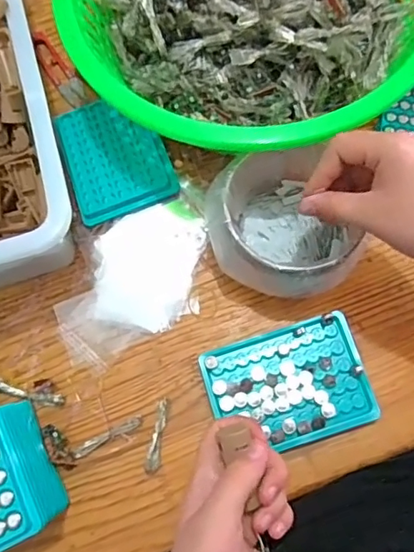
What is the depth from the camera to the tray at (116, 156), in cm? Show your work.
Edge pixels: (94, 102), (134, 212)
True size across the line of sight ≈ 11.1 cm
Size in pixels = √((134 − 94)² + (212 − 102)²) = 117 px
Focal length ≈ 530 px
Distance = focal length × true size ÷ size in pixels = 530 × 11.1 ÷ 117 = 50.3 cm
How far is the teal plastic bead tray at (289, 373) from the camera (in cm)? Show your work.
Edge pixels: (212, 412), (363, 364)
True size across the line of sight ≈ 13.4 cm
Size in pixels = √((363 − 212)² + (412 − 364)²) = 158 px
Distance = focal length × true size ÷ size in pixels = 530 × 13.4 ÷ 158 = 44.9 cm
